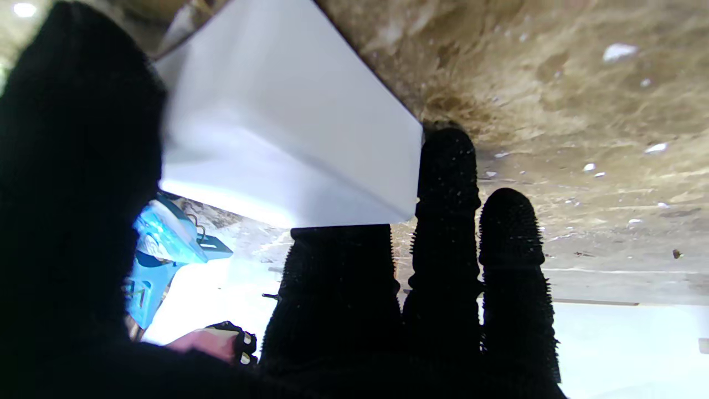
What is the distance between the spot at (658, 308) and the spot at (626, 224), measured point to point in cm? 45.5 centimeters
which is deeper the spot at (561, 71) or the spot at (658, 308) The spot at (658, 308)
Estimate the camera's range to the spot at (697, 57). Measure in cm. 5.9 centimeters
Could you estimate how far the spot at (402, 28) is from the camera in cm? 6.4 centimeters
